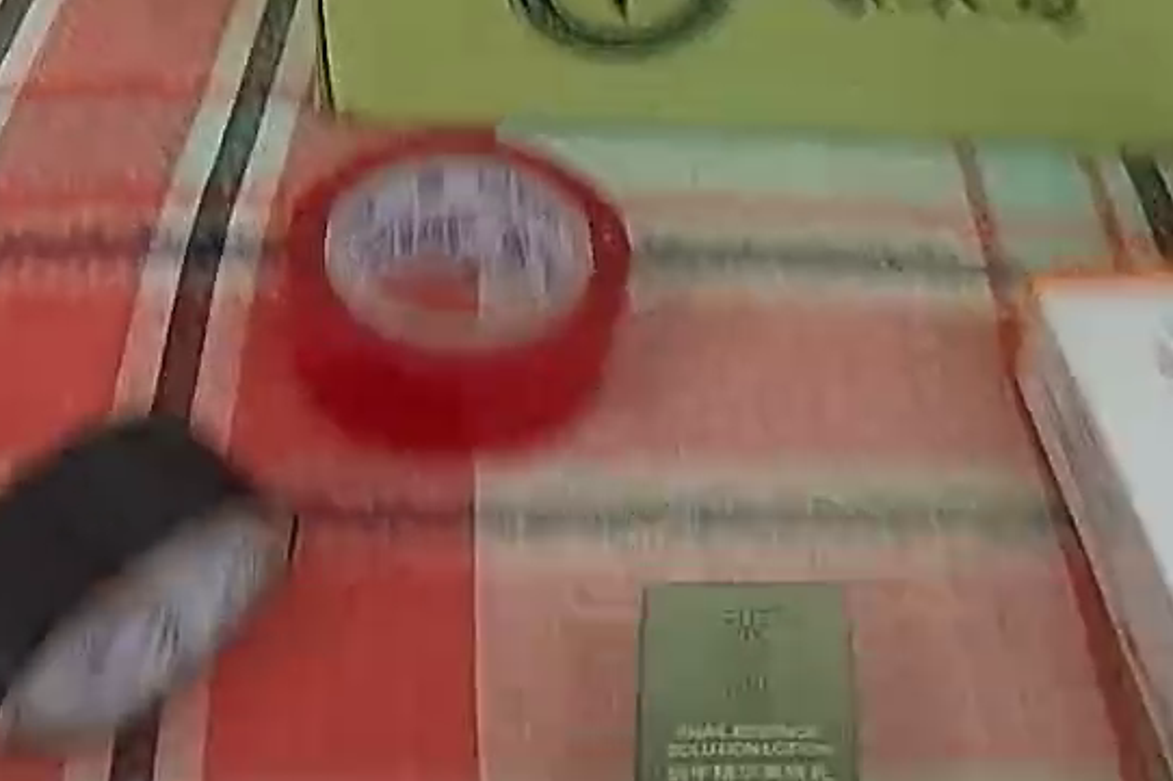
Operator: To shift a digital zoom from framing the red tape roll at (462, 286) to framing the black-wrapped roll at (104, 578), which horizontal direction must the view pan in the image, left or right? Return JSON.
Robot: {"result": "left"}
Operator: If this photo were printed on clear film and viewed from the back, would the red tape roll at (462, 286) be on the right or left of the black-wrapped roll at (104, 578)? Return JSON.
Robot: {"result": "left"}
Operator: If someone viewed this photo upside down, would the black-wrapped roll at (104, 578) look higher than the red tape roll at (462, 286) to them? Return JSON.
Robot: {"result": "yes"}
